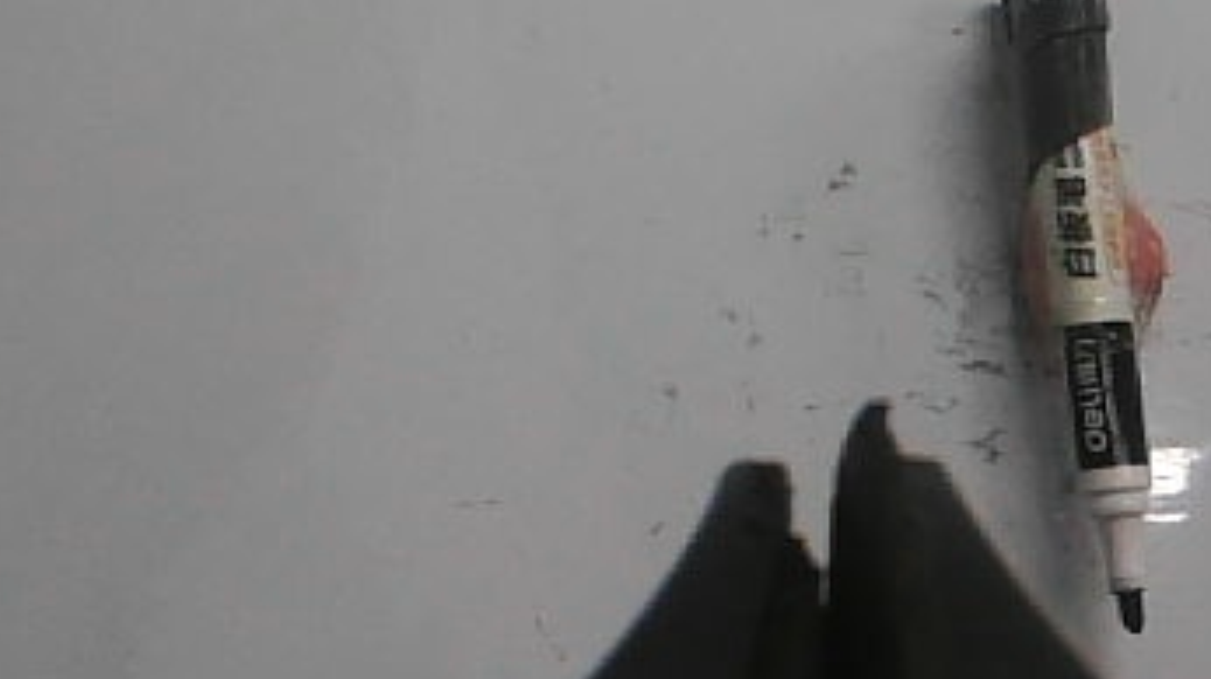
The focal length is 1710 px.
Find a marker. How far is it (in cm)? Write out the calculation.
Position in the image: (1083, 288)
Opposite edges: (1029, 289), (1130, 280)
Size in pixels = √((1130 - 1029)² + (289 - 280)²) = 101 px
Real size ≈ 2.1 cm
Distance = focal length · real size / size in pixels = 1710 · 2.1 / 101 = 35.6 cm
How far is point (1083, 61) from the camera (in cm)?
34.1
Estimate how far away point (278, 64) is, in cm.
38.0
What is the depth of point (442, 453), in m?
0.359
